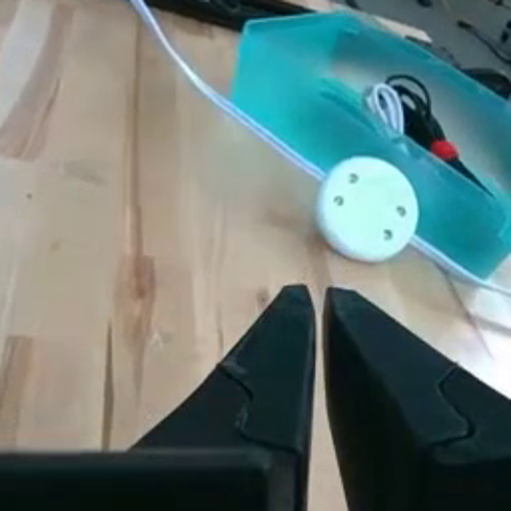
1. In this image, is the white disc at <366, 202> narrower than 6 inches? Reply YES or NO.
YES.
